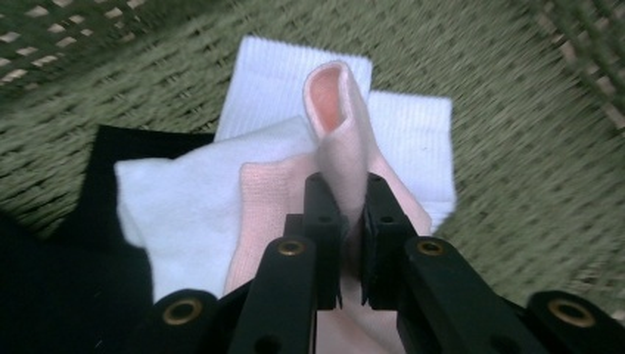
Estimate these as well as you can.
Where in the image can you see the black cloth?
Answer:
x=52, y=272
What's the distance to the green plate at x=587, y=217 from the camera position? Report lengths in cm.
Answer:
Green plate not visible.
